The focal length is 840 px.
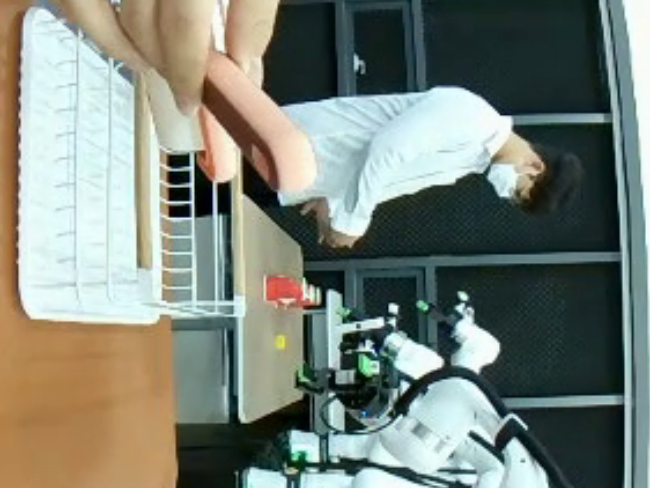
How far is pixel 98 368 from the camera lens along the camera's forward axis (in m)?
0.942

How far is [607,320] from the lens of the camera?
192.16 inches

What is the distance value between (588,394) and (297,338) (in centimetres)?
267.7

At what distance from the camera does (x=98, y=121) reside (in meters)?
0.962

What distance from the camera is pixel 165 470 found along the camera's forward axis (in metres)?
1.173

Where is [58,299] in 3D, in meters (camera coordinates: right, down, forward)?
(-0.269, 0.054, 0.822)

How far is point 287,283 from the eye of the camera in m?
2.466

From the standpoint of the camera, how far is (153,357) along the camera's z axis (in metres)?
1.155

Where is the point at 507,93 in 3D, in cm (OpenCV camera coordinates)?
(115.1, -95.5, 517.4)

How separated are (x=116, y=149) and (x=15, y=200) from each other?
28.7cm

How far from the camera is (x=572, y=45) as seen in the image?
5.112 meters

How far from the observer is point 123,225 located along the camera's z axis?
3.376 ft

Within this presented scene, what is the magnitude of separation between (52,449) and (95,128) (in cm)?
37.5

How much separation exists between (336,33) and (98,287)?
470.3cm

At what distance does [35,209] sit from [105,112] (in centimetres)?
24.0

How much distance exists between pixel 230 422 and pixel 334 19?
357.1 centimetres

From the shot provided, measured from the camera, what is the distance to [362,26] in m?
5.378

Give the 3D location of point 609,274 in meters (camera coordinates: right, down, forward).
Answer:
(1.725, 0.163, 4.902)
